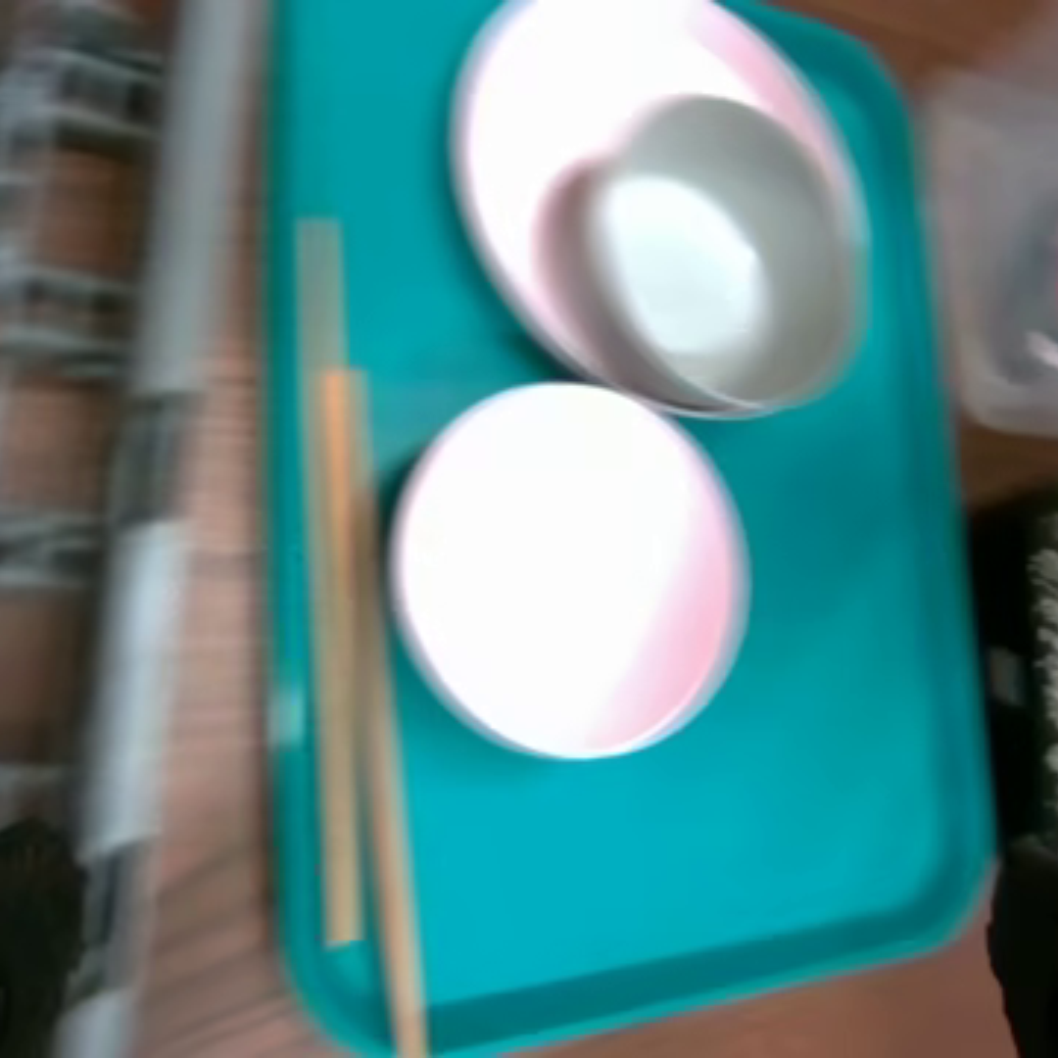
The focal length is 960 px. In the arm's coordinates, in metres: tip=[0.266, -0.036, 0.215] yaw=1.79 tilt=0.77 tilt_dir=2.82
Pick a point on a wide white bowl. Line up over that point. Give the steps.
Wide white bowl: at (539, 119)
Where the gripper would land: (205, 759)
Offset right in the image: about 0.103 m
Offset up in the image: about 0.242 m
Image right, in the arm's axes = (cos(yaw), sin(yaw)) = (cos(1.79), sin(1.79)) = (-0.217, 0.976)
Image up, in the arm's axes = (-sin(yaw), cos(yaw)) = (-0.976, -0.217)
Move = offset right * image right + offset up * image up = 0.103 * (-0.217, 0.976) + 0.242 * (-0.976, -0.217) = (-0.259, 0.048) m
New position = tip + move = (0.266, -0.036) + (-0.259, 0.048) = (0.007, 0.012) m
Distance to move = sqrt((-0.259)^2 + 0.048^2) = 0.263 m
Already lined up (within 0.02 m)? 0.263 >= 0.02, so no
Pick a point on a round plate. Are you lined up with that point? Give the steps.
Round plate: at (568, 568)
Where the gripper would land: (205, 759)
Offset right in the image: about 0.104 m
Offset up in the image: about 0.063 m
Image right, in the arm's axes = (cos(yaw), sin(yaw)) = (cos(1.79), sin(1.79)) = (-0.217, 0.976)
Image up, in the arm's axes = (-sin(yaw), cos(yaw)) = (-0.976, -0.217)
Move = offset right * image right + offset up * image up = 0.104 * (-0.217, 0.976) + 0.063 * (-0.976, -0.217) = (-0.084, 0.088) m
New position = tip + move = (0.266, -0.036) + (-0.084, 0.088) = (0.182, 0.052) m
Distance to move = sqrt((-0.084)^2 + 0.088^2) = 0.122 m
Lined up (within 0.02 m)? 0.122 >= 0.02, so no
